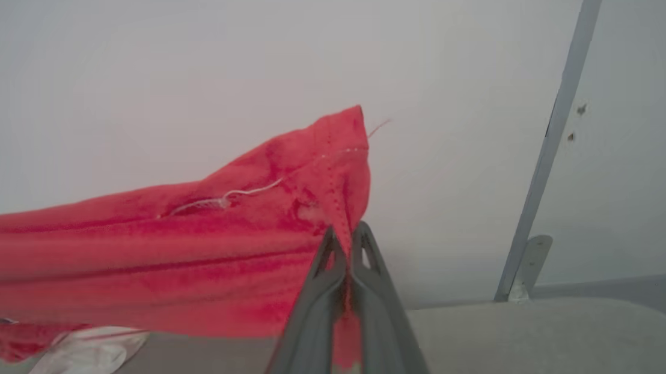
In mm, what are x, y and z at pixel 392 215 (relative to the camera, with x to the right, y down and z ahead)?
(80, 39, 401)

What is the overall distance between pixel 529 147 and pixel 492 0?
7.02 inches

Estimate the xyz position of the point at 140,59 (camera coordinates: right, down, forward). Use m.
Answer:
(-0.183, -0.122, 0.280)

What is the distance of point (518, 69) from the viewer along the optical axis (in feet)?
0.952

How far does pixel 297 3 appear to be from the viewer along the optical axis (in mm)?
254

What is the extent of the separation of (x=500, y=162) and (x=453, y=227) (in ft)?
0.365

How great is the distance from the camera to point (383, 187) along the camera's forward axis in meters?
0.372

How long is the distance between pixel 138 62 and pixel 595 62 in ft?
1.535

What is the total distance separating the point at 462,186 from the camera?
374mm

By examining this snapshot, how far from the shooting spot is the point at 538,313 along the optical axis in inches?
12.00

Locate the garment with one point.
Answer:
(167, 253)

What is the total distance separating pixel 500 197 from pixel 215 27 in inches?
15.05

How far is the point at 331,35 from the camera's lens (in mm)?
269

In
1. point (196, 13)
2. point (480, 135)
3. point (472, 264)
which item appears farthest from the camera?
point (472, 264)

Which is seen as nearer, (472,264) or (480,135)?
(480,135)

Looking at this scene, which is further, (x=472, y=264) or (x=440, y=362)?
(x=472, y=264)

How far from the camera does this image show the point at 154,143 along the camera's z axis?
0.329m

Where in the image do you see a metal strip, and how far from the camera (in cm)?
(558, 126), 33.2 cm

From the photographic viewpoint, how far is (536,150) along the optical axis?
0.350 m
